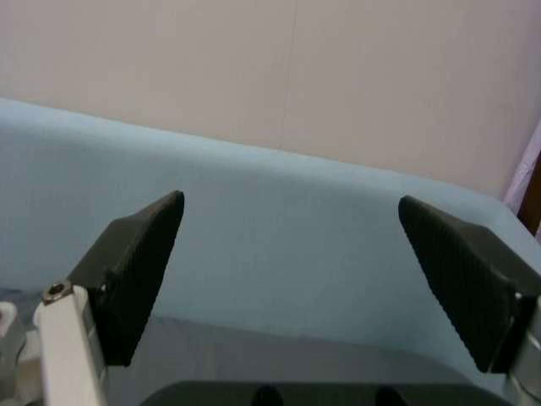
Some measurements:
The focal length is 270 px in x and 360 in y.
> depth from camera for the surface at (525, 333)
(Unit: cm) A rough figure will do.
Looks like 7 cm.
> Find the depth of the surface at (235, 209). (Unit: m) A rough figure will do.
It's 0.35 m away.
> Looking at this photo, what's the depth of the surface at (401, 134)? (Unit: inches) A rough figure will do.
Its depth is about 18 in.
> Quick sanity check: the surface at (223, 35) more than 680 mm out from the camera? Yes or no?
no
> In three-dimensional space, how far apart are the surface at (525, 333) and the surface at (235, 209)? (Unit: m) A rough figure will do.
roughly 0.30 m
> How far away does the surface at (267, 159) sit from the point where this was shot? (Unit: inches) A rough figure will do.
About 14 in from the camera.
